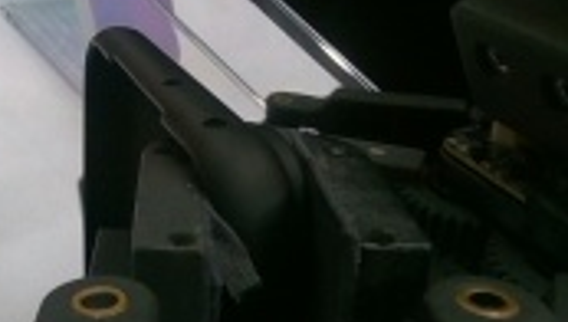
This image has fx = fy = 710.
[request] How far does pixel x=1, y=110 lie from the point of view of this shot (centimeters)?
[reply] 32.0
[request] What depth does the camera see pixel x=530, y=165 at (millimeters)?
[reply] 154
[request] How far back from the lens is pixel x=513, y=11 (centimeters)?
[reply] 13.8
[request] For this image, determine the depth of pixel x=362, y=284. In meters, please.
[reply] 0.080
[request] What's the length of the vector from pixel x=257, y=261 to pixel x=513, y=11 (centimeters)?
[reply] 7.5
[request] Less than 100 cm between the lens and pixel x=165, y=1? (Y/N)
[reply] Y.
